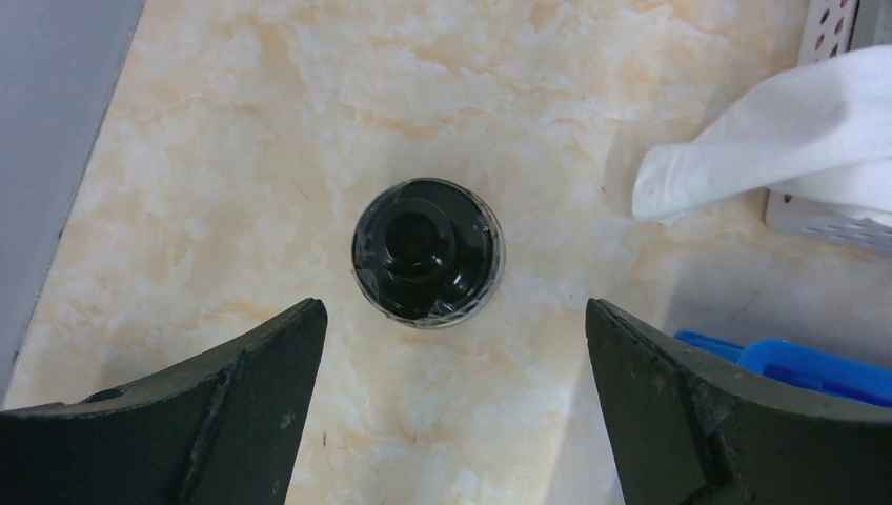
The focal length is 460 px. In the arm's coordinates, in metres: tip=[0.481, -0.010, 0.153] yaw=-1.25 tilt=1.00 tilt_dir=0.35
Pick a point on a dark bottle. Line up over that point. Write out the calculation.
Dark bottle: at (428, 247)
Going straight down, the gripper lands at: (456, 311)
Error right in the picture ≈ -0.007 m
Error up in the picture ≈ 0.019 m
Picture right, in the arm's axes = (cos(yaw), sin(yaw)) = (cos(-1.25), sin(-1.25)) = (0.315, -0.949)
Picture up, in the arm's axes = (-sin(yaw), cos(yaw)) = (0.949, 0.315)
Move = error right · picture right + error up · picture up = -0.007 · (0.315, -0.949) + 0.019 · (0.949, 0.315) = (0.016, 0.013) m
Target = tip + move = (0.481, -0.010) + (0.016, 0.013) = (0.497, 0.003) m
Length of the move = √(0.016² + 0.013²) = 0.021 m
Lined up before moving (within 0.02 m)? 0.021 ≥ 0.02, so no
